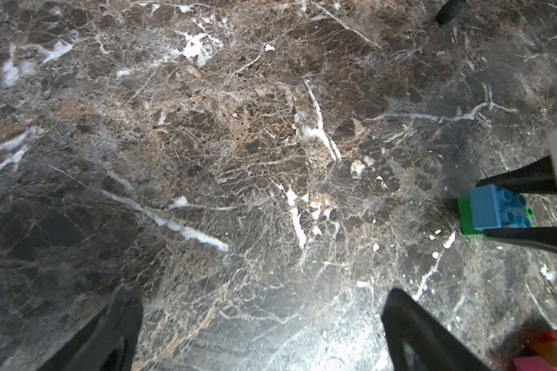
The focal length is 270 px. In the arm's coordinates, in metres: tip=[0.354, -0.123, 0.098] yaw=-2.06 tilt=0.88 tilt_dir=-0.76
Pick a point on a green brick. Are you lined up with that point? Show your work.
Green brick: at (465, 210)
Spot straight below the gripper: (216, 284)
Offset right in the picture ~ 0.218 m
Offset up in the picture ~ 0.050 m
Picture right, in the arm's axes = (cos(yaw), sin(yaw)) = (cos(-2.06), sin(-2.06)) = (-0.470, -0.883)
Picture up, in the arm's axes = (-sin(yaw), cos(yaw)) = (0.883, -0.470)
Move = offset right * picture right + offset up * picture up = 0.218 * (-0.470, -0.883) + 0.050 * (0.883, -0.470) = (-0.058, -0.216) m
New position = tip + move = (0.354, -0.123) + (-0.058, -0.216) = (0.296, -0.339) m
Distance to move = sqrt((-0.058)**2 + (-0.216)**2) = 0.224 m
Lined up (within 0.02 m)? 0.224 >= 0.02, so no
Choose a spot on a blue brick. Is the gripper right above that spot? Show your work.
Blue brick: at (497, 205)
Spot straight below the gripper: (216, 284)
Offset right in the picture ~ 0.207 m
Offset up in the picture ~ 0.048 m
Picture right, in the arm's axes = (cos(yaw), sin(yaw)) = (cos(-2.06), sin(-2.06)) = (-0.470, -0.883)
Picture up, in the arm's axes = (-sin(yaw), cos(yaw)) = (0.883, -0.470)
Move = offset right * picture right + offset up * picture up = 0.207 * (-0.470, -0.883) + 0.048 * (0.883, -0.470) = (-0.055, -0.205) m
New position = tip + move = (0.354, -0.123) + (-0.055, -0.205) = (0.299, -0.328) m
Distance to move = sqrt((-0.055)**2 + (-0.205)**2) = 0.212 m
Lined up (within 0.02 m)? 0.212 >= 0.02, so no
